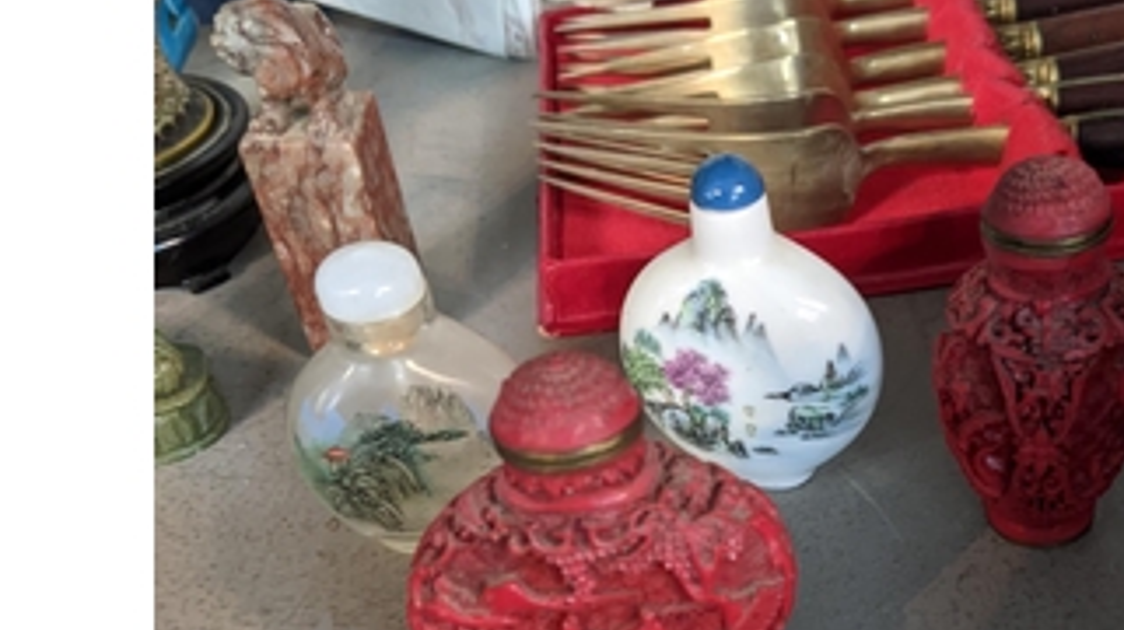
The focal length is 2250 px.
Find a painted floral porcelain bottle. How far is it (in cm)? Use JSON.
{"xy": [751, 341], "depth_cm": 47.4}
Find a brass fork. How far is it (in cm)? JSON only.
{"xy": [779, 159], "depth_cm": 53.8}
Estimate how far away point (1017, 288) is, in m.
0.443
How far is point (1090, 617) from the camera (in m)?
0.470
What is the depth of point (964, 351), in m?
0.455
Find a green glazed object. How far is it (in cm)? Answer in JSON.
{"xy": [187, 400], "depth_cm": 52.5}
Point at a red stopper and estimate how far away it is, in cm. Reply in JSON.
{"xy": [562, 407], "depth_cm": 39.1}
